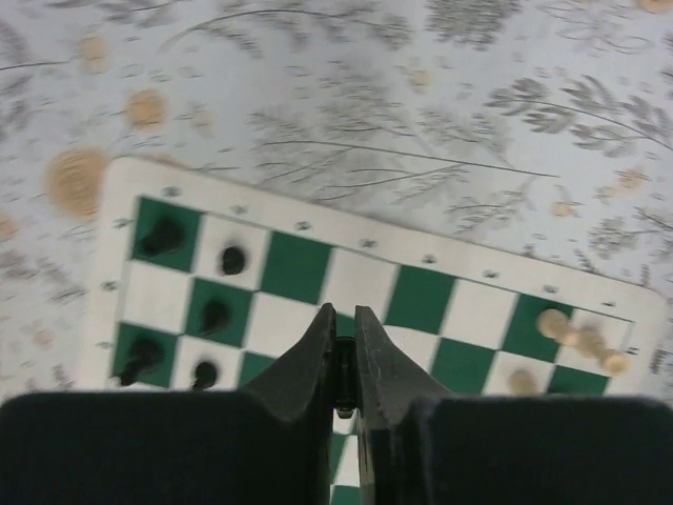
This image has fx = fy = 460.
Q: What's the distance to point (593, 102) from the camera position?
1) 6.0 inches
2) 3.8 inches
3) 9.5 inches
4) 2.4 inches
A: 3
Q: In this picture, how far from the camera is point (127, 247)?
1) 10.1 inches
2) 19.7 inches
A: 1
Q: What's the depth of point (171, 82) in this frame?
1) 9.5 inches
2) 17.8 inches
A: 1
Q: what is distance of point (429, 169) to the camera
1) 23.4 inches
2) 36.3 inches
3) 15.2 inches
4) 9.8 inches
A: 4
